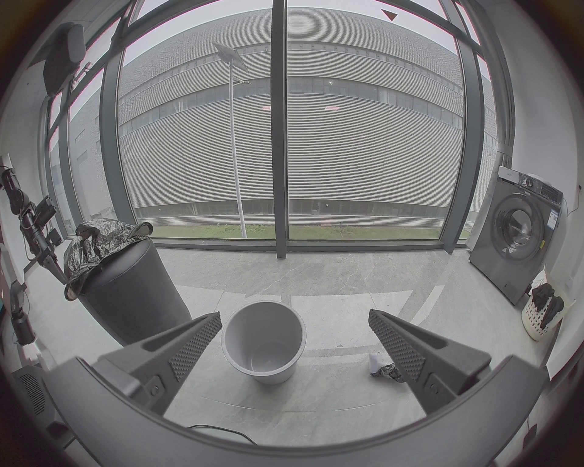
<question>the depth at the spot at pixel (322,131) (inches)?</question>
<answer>19.2in.</answer>
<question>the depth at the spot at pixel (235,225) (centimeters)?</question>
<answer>65.3cm.</answer>
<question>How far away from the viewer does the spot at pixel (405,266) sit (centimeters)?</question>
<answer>53.2cm.</answer>
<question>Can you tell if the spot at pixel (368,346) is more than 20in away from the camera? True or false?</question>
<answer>False.</answer>
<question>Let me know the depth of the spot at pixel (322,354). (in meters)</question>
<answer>0.294m.</answer>
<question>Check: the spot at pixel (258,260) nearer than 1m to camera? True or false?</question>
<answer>True.</answer>
